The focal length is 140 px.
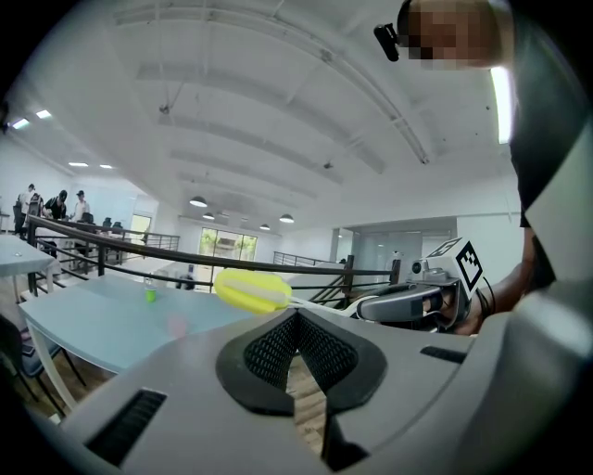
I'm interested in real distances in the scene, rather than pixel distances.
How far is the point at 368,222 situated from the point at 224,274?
4.068 m

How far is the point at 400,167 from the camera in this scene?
9.305 ft

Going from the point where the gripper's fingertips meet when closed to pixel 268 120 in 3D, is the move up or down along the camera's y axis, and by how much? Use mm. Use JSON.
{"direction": "up", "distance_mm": 2614}

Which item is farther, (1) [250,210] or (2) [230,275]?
(1) [250,210]

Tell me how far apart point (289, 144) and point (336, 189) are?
242.5 centimetres

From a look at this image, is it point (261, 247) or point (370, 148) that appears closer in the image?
point (370, 148)

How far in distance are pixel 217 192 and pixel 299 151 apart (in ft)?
15.133

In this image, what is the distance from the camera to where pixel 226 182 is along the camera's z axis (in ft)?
16.964

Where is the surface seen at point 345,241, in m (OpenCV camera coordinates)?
(2.135, 0.141, 5.801)

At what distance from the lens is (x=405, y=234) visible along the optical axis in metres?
4.155

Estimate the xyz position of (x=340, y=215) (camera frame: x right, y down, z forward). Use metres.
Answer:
(1.520, -0.763, 4.550)

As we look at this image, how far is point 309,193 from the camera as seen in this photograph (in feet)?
18.480

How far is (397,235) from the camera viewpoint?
4392 millimetres

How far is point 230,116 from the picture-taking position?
235.2cm

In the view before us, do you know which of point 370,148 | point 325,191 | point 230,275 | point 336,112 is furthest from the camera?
point 325,191

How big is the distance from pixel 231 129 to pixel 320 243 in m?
4.666

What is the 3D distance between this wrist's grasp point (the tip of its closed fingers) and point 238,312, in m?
0.878

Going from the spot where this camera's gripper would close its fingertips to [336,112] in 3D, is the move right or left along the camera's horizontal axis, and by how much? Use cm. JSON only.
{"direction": "right", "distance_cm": 75.5}

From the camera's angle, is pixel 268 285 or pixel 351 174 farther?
pixel 351 174

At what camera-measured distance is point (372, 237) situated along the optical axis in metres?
5.299

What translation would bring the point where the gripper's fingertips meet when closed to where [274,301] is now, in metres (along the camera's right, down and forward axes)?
(-0.030, 0.015, 0.035)

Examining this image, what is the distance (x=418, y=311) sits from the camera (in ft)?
0.385

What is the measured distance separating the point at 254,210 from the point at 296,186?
2.985 meters

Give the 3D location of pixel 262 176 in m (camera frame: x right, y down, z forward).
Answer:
(-1.151, -2.185, 4.661)

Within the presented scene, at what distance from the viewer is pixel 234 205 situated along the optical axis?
22.026 feet

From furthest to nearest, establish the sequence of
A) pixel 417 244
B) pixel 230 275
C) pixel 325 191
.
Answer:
1. pixel 325 191
2. pixel 417 244
3. pixel 230 275

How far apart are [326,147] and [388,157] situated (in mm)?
1560
